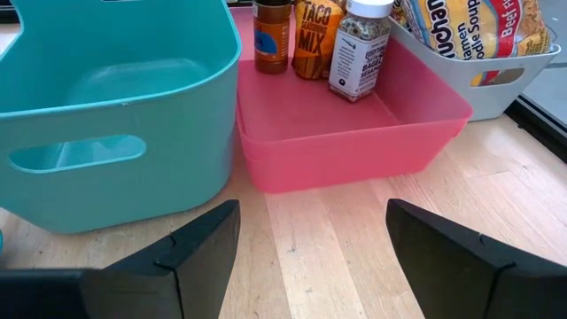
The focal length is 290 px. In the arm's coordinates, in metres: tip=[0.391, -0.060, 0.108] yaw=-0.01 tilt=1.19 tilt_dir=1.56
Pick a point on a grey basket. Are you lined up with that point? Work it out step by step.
Grey basket: pixel (496, 75)
Where the gripper would land if lowered straight down: (298, 313)
Gap right in the picture ≈ 0.191 m
Gap up in the picture ≈ 0.188 m
Picture right, in the arm's axes = (cos(yaw), sin(yaw)) = (cos(-0.01), sin(-0.01)) = (1.000, -0.010)
Picture up, in the arm's axes = (-sin(yaw), cos(yaw)) = (0.010, 1.000)
Move = gap right × picture right + gap up × picture up = 0.191 × (1.000, -0.010) + 0.188 × (0.010, 1.000) = (0.193, 0.186) m
Goal = tip + move = (0.391, -0.060) + (0.193, 0.186) = (0.584, 0.126) m
Length of the move = √(0.193² + 0.186²) = 0.268 m
Lined up (within 0.02 m)? 0.268 ≥ 0.02, so no
